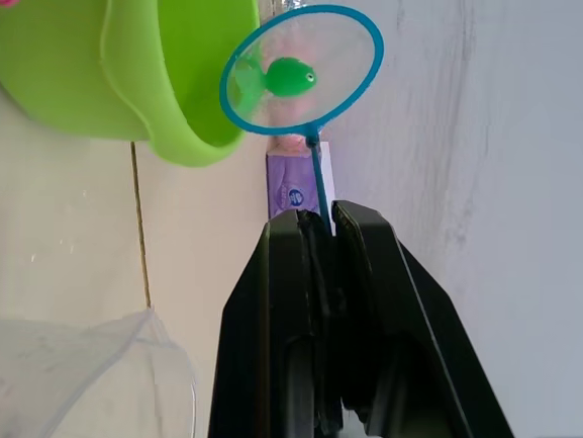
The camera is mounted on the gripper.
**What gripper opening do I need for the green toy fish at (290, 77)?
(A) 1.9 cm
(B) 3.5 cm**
A

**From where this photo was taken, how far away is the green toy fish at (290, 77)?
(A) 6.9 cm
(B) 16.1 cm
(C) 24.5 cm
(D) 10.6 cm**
B

